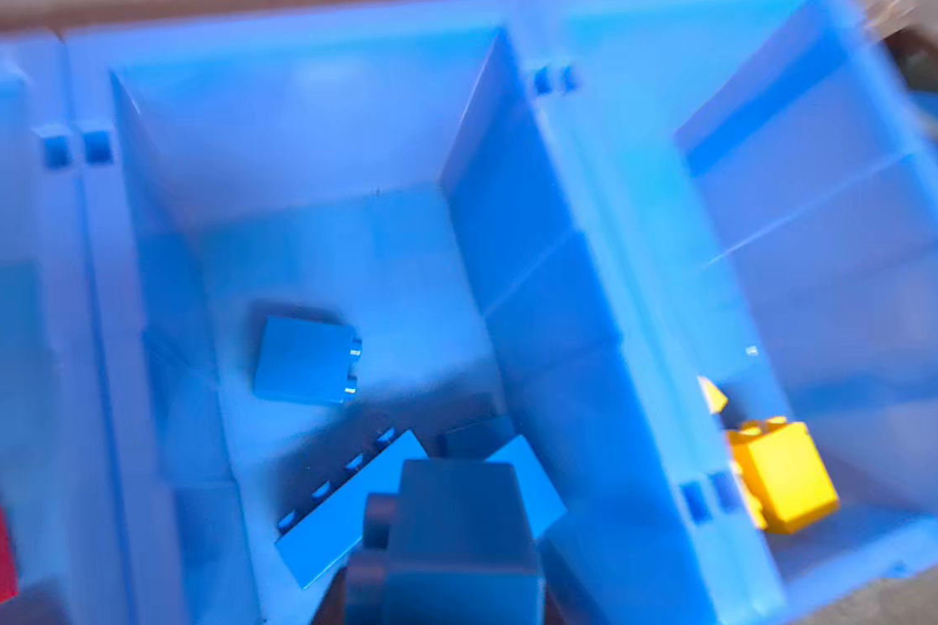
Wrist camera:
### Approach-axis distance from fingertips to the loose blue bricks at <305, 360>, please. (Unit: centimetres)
About 13.7 cm.

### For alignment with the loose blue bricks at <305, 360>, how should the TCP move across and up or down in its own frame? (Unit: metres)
Left 0.057 m, down 0.052 m.

